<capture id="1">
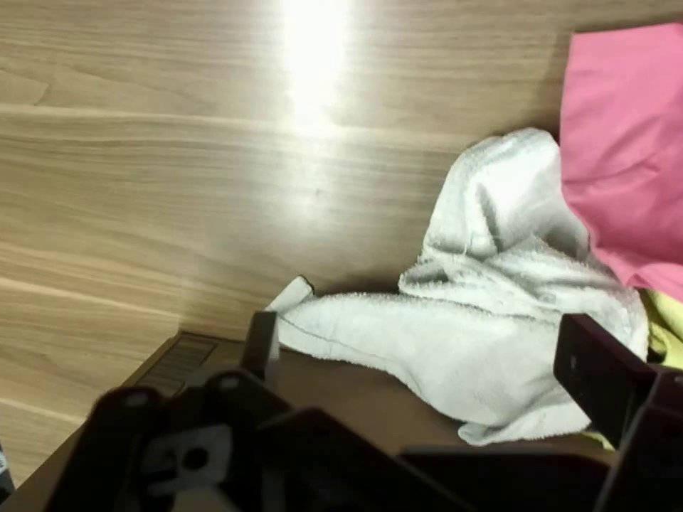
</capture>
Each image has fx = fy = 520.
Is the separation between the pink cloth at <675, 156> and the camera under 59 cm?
yes

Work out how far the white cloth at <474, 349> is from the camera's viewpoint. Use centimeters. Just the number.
35.0

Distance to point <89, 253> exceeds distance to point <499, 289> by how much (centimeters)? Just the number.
15.9

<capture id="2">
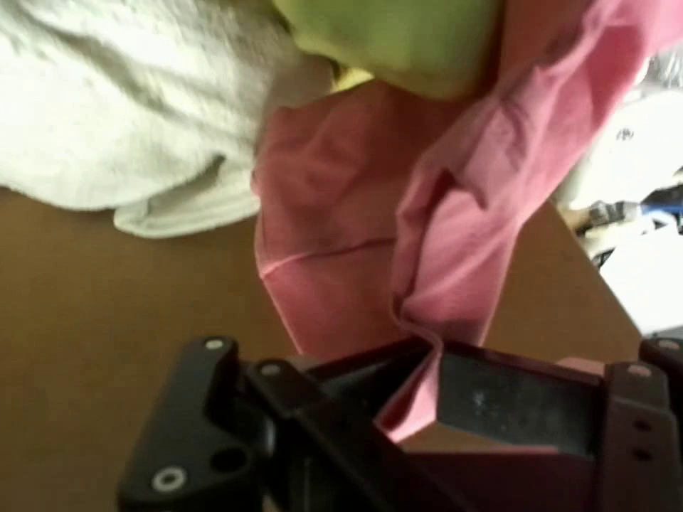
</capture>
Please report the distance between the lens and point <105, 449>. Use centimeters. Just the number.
19.9

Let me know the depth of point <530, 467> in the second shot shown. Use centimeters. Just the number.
8.8

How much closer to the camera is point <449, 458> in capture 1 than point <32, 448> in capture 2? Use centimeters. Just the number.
10.2

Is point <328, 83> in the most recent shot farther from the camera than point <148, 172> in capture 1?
no

